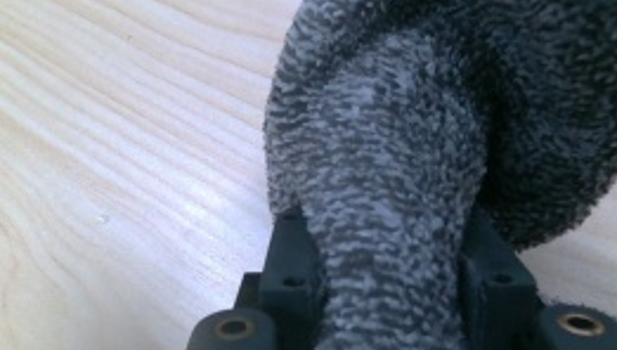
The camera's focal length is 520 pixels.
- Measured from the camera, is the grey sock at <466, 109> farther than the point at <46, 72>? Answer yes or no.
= no
